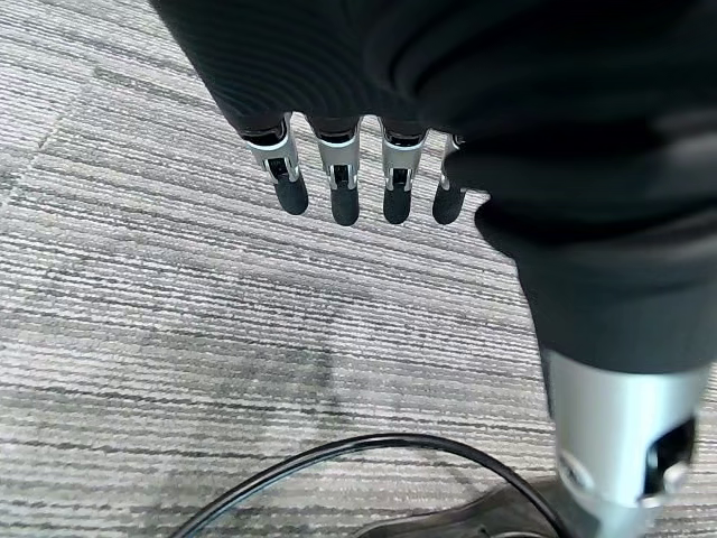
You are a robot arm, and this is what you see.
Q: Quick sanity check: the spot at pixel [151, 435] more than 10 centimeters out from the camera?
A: Yes
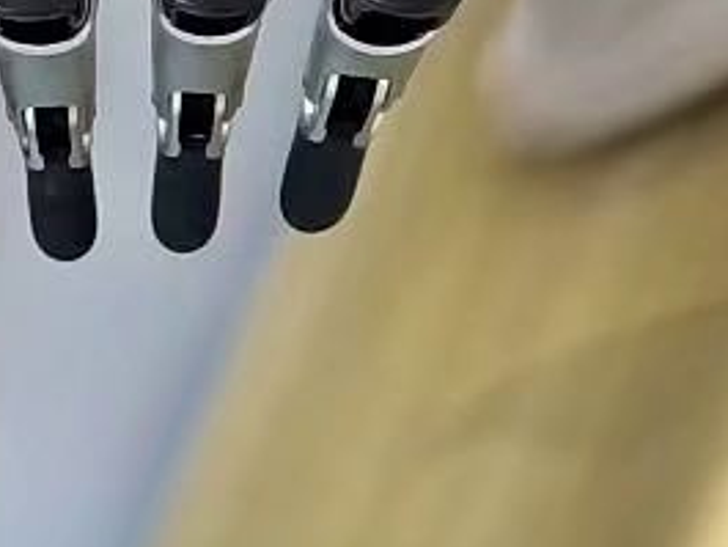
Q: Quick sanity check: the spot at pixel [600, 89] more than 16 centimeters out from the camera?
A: Yes
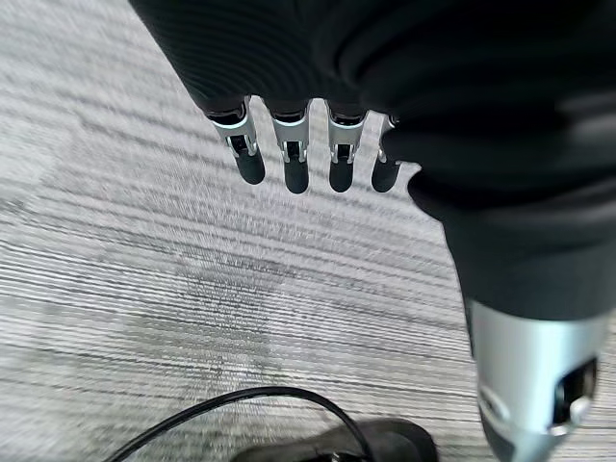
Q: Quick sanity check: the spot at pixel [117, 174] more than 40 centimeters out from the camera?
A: No
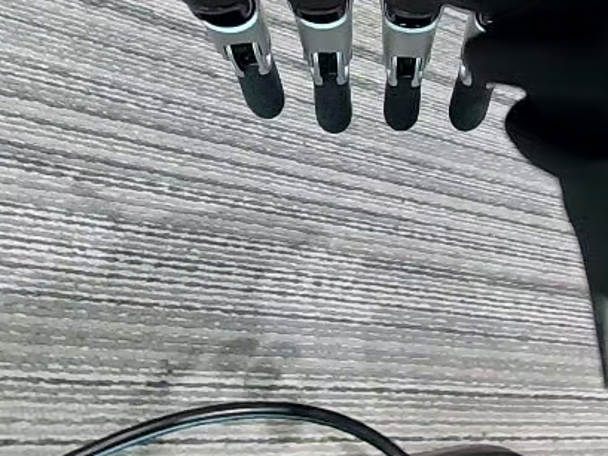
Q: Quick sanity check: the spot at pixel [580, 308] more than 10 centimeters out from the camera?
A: Yes
